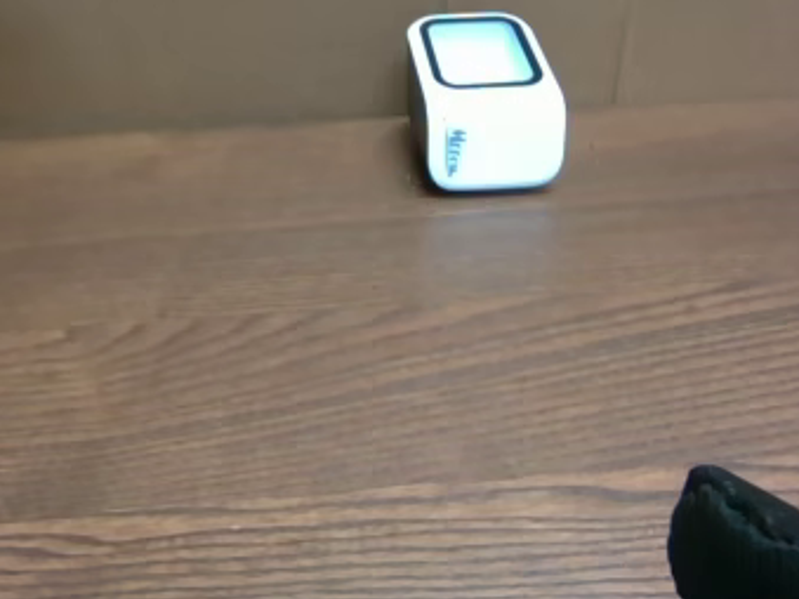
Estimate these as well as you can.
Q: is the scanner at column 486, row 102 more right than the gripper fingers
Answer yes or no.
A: Yes
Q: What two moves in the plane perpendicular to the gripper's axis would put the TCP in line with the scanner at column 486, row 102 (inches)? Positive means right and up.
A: (4.6, -2.7)
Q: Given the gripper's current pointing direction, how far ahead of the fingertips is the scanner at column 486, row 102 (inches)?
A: 15.7
